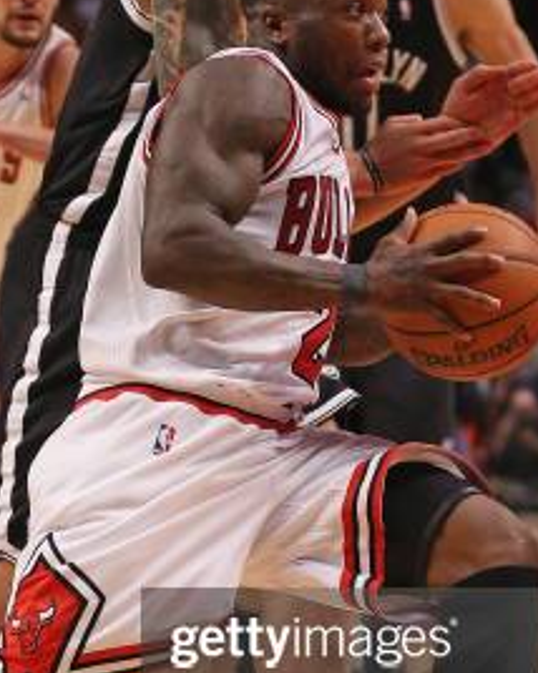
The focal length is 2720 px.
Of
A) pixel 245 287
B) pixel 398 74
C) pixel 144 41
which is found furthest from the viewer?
pixel 398 74

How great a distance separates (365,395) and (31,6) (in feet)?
4.62

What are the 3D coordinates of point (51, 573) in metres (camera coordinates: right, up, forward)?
(-0.34, -0.38, 4.29)

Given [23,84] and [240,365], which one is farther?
[23,84]

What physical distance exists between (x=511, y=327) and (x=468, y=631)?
515mm

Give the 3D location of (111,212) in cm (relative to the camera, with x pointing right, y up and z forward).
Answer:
(-30, 24, 515)

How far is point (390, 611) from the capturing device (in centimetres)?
460

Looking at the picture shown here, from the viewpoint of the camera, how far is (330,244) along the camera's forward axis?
4498 millimetres

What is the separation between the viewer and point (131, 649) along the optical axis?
427cm

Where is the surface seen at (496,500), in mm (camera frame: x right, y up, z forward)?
(366, -266, 4392)

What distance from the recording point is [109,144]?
514 centimetres

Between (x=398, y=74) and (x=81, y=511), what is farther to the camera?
(x=398, y=74)

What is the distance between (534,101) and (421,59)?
6.33 feet

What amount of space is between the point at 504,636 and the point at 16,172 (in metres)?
3.48

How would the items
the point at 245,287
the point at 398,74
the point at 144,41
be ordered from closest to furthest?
the point at 245,287 → the point at 144,41 → the point at 398,74

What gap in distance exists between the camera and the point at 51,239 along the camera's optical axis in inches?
205

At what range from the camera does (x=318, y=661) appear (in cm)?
501

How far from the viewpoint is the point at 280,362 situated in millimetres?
4505

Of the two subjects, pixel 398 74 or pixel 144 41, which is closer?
pixel 144 41

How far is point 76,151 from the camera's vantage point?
17.1 ft

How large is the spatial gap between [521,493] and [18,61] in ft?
31.1

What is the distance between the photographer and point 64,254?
5174 millimetres

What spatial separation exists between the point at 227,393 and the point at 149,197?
359mm
